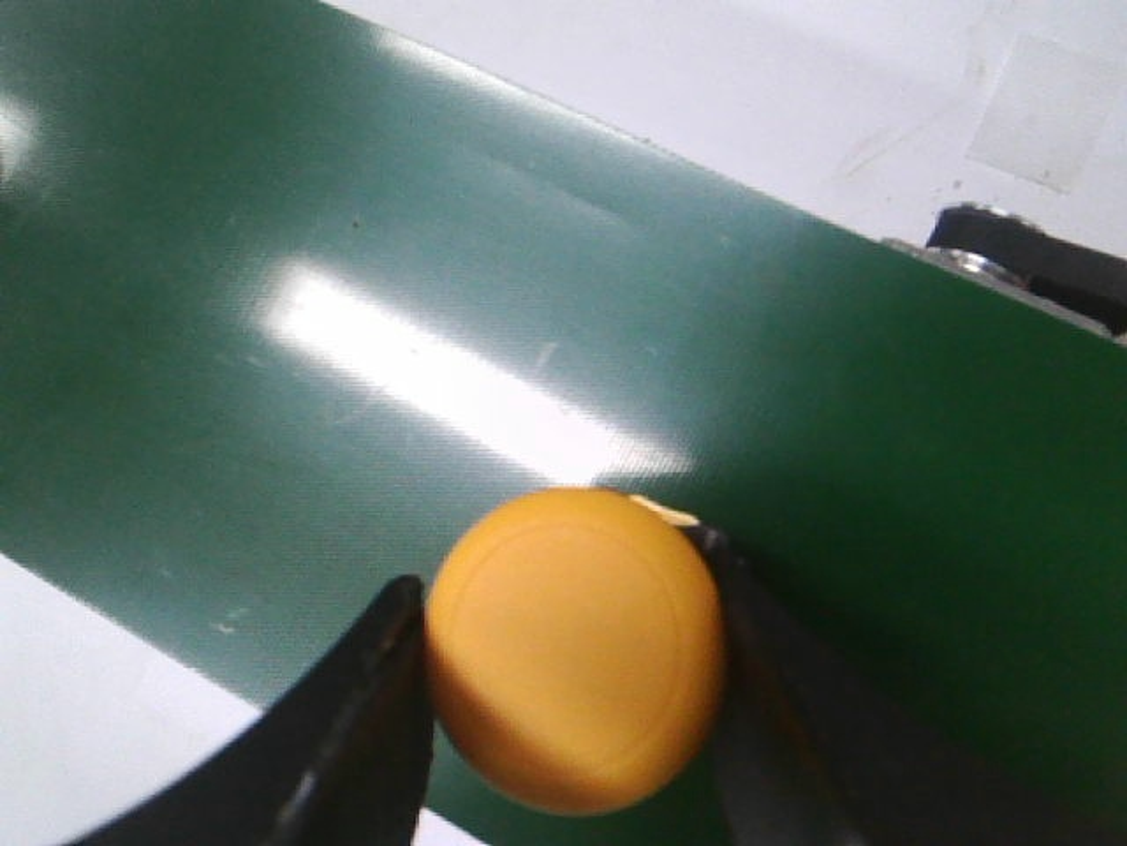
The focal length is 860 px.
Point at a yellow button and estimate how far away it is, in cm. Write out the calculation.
Pixel: (576, 630)
Opposite edges: (574, 489), (574, 813)
Size in pixels = 813 − 489 = 324 px
Real size ≈ 3.6 cm
Distance = focal length × real size ÷ size in pixels = 860 × 3.6 ÷ 324 = 9.6 cm
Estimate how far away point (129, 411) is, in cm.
19.7
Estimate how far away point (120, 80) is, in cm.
20.7
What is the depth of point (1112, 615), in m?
0.17
